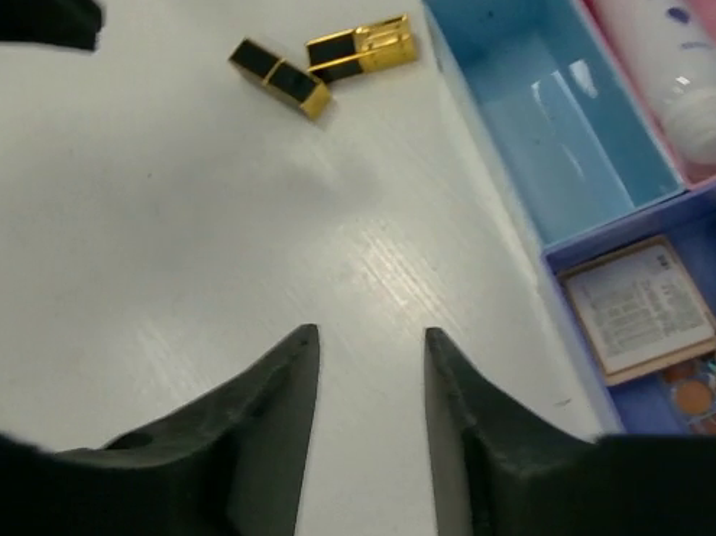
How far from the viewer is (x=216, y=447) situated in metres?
0.073

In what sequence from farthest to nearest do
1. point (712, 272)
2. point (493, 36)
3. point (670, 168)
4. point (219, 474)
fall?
point (493, 36)
point (712, 272)
point (670, 168)
point (219, 474)

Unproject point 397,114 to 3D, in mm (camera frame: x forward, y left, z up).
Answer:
(390, -27, 106)

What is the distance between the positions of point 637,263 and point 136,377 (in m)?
0.331

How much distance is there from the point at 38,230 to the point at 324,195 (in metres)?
0.232

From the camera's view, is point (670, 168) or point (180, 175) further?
point (180, 175)

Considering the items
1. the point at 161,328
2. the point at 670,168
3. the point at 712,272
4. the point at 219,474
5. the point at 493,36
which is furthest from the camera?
the point at 161,328

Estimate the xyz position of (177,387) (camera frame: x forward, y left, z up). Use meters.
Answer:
(0.389, 0.121, -0.081)

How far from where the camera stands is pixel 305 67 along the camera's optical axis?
1.373 ft

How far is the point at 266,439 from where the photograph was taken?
9.2cm

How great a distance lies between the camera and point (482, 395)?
9.6cm

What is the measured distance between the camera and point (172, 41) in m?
0.457

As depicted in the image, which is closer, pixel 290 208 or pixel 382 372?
pixel 382 372

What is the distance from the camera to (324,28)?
0.422 m

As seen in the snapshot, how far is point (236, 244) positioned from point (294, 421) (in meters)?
0.298

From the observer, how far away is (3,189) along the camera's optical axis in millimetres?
468

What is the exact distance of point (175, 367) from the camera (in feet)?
1.289

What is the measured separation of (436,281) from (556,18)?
0.174 meters

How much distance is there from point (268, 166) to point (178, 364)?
0.493 feet

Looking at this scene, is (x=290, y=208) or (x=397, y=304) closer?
(x=397, y=304)

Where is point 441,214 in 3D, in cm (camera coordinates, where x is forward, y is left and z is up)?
(36.6, -5.5, 3.5)

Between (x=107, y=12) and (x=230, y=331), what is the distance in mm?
300

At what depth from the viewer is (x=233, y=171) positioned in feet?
1.362
